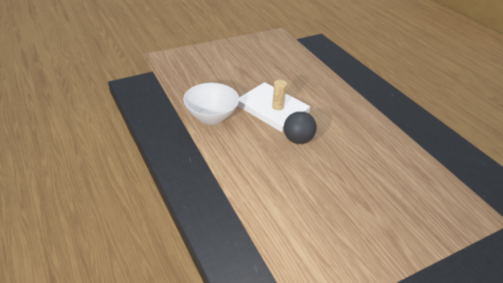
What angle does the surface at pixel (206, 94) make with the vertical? 33°.
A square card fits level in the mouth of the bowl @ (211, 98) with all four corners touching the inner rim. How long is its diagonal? 9.5 cm.
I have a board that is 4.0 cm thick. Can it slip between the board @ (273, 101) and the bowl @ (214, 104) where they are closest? No.
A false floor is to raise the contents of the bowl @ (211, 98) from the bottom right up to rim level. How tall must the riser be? 4.0 cm.
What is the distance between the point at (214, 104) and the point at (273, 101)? 11.3 cm.
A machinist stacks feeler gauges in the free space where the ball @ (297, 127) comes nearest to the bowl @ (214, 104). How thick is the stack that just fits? 8.8 cm.
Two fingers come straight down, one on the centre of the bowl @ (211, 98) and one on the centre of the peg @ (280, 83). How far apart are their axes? 12.4 cm.
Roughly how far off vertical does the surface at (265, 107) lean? 90°.
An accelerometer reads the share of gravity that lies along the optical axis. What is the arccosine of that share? 49°.
